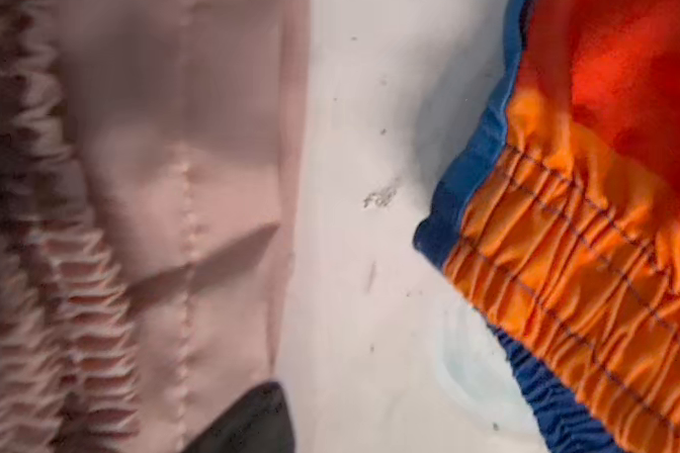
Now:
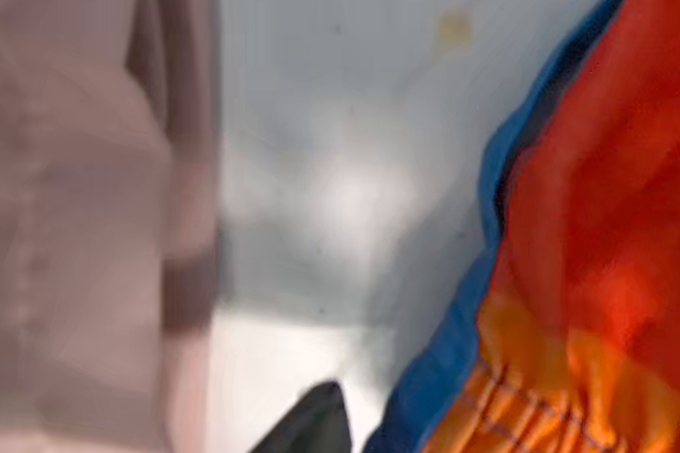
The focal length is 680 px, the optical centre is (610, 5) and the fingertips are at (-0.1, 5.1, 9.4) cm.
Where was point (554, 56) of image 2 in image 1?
out of view
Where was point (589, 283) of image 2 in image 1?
[587, 90]
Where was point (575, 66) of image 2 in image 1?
out of view
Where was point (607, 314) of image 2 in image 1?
[599, 119]
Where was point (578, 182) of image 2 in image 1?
[580, 4]
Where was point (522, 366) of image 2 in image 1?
[540, 143]
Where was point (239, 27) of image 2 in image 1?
out of view
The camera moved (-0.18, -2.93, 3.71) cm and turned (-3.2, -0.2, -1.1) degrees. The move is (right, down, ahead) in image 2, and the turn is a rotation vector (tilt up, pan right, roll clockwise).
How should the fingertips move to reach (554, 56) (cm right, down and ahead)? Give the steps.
Same point in image 1: out of view, so can't triangulate
Depth ≈ 10.3 cm
Right of the camera = (x - centre x) * depth / focal length = (554 - 610) * 10.3 / 680 = -0.8 cm
Down from the camera = (y - centre y) * depth / focal length = (56 - 5) * 10.3 / 680 = 0.8 cm
From the fingertips = (right, down, depth) - fingertips = (-0.8, 0.8, 10.3) - (-0.1, 5.1, 9.4) = (-0.7, -4.3, 0.9) cm
If I closed now, would that point be between the fingertips? no
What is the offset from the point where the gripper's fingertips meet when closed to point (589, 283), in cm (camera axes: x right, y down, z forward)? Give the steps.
Same point in image 1: (587, 90)
Lens distortion: small
With the camera's turn undone = (587, 90) rotated by (3.2, 0.2, 1.1) degrees = (588, 51)
Shift in y = 51 - 283 = -232 px
Pixels from centre = 51 - 5 = 46 px
Depth = (focal length * move down - pixels from centre * move ahead) / shift = (680 * (-2.93) - 46 * 3.71) / (-232) = (-1992.4 - 170.66) / (-232) = -2163.06 / (-232) = 9.3 cm
Right of the camera ≈ -0.3 cm
Down from the camera ≈ 3.5 cm
From the fingertips = (right, down, depth) - fingertips = (-0.3, 3.5, 9.3) - (-0.1, 5.1, 9.4) = (-0.2, -1.6, -0.1) cm
If I closed now, would that point be between the fingertips? maybe
